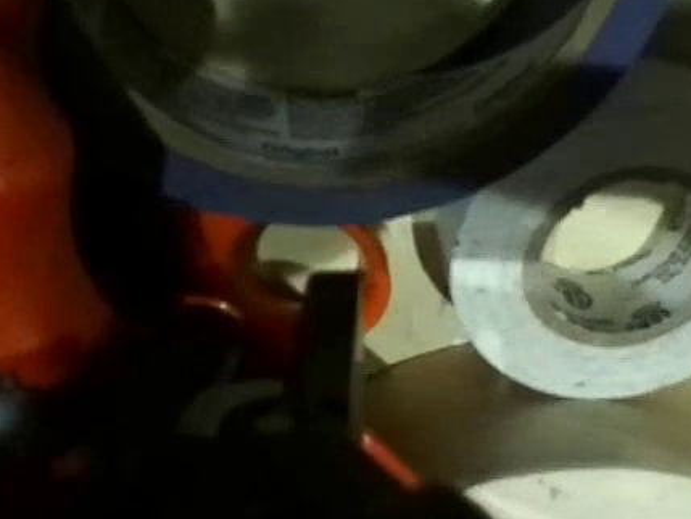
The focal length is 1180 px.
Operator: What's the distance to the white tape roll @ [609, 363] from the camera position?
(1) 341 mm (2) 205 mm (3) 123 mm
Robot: (2) 205 mm
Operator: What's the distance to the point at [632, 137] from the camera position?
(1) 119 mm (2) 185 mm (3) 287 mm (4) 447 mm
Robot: (2) 185 mm
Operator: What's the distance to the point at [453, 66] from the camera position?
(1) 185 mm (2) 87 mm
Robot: (1) 185 mm
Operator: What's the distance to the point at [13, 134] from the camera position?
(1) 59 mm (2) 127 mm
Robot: (2) 127 mm
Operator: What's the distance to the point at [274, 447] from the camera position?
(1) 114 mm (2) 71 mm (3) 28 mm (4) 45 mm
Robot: (1) 114 mm
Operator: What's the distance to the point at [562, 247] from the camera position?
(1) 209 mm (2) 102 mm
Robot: (1) 209 mm
